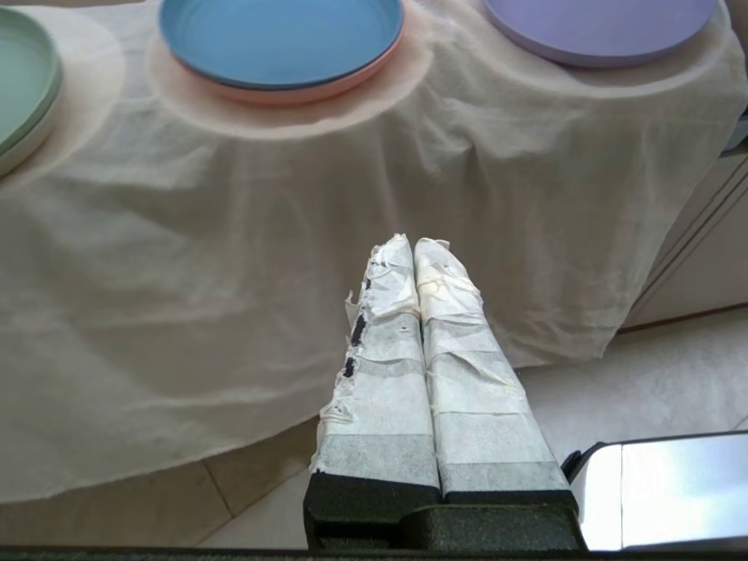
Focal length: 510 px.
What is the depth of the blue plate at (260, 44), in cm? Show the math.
Real size ≈ 17.0 cm
Opposite edges: (168, 44), (392, 44)
Size in pixels = 392 - 168 = 224 px
Depth = focal length * real size / size in pixels = 510 * 17.0 / 224 = 38.7 cm
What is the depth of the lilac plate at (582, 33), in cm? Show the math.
Real size ≈ 15.0 cm
Opposite edges: (504, 33), (696, 33)
Size in pixels = 696 - 504 = 192 px
Depth = focal length * real size / size in pixels = 510 * 15.0 / 192 = 39.8 cm
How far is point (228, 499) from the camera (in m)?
0.699
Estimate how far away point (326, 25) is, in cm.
42.7
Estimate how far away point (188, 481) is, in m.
0.712
